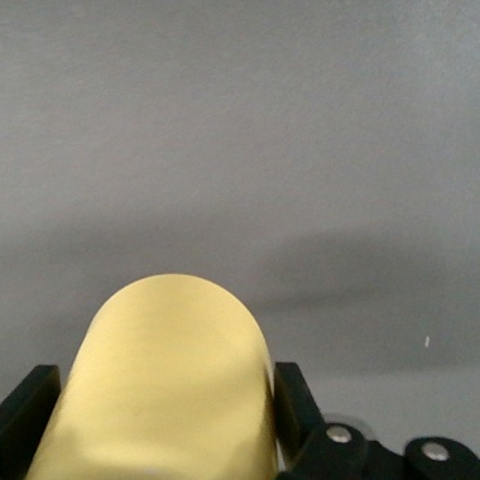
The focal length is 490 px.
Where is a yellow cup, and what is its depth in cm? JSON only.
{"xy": [161, 432], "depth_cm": 10.4}
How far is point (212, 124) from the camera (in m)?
0.247
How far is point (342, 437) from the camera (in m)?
0.109
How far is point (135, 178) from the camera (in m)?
0.259
